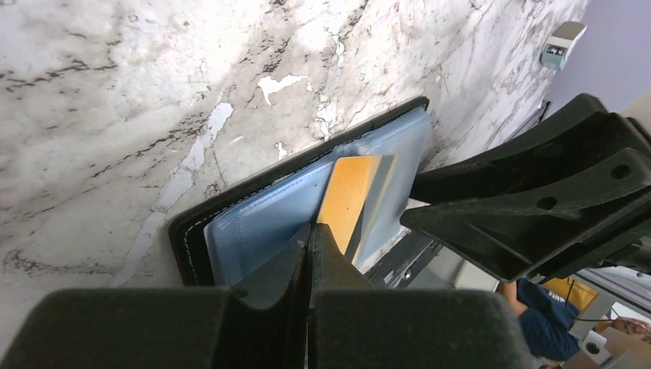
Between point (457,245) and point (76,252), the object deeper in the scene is point (457,245).
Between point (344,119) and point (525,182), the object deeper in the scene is point (525,182).
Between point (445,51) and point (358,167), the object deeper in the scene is point (445,51).
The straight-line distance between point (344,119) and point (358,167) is 1 inch.
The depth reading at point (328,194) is 6 inches.
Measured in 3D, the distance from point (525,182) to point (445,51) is 4 inches.
